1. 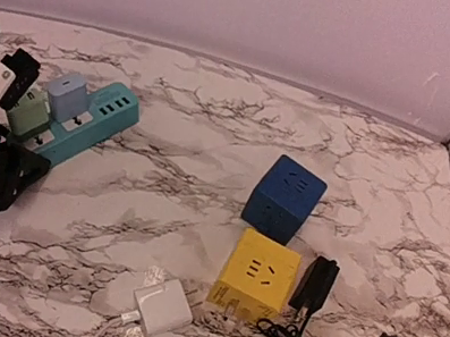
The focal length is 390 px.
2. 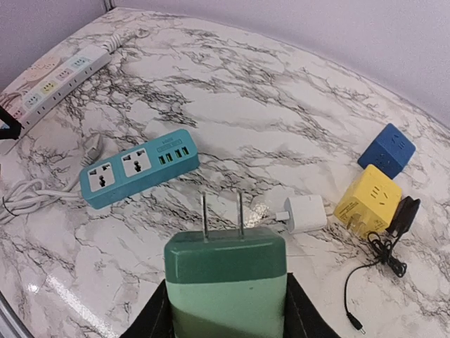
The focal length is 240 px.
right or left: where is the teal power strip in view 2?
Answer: left
